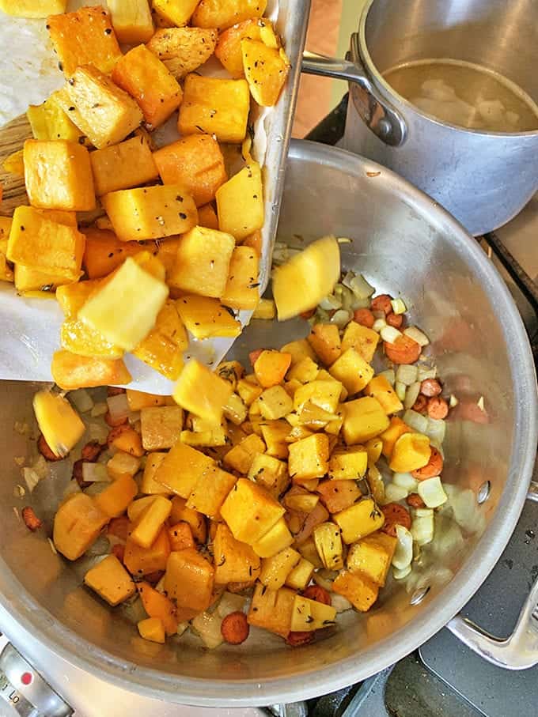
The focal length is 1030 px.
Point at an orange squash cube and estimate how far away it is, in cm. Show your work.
Position in the image: (150, 212)
Opposite edges: (107, 213), (197, 211)
Apparent size = sqrt((197 - 107)^2 + (213 - 211)^2) = 90 px
Real size: about 3.0 cm
Depth = focal length * real size / apparent size = 1030 * 3.0 / 90 = 34.3 cm
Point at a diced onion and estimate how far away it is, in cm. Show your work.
Position in the image: (403, 548)
Opposite edges: (401, 569), (403, 526)
Apparent size = sqrt((403 - 401)^2 + (569 - 526)^2) = 43 px
Real size: about 1.8 cm
Depth = focal length * real size / apparent size = 1030 * 1.8 / 43 = 43.1 cm
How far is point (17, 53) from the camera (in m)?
0.36
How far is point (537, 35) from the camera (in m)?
0.45
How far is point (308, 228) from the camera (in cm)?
47.9
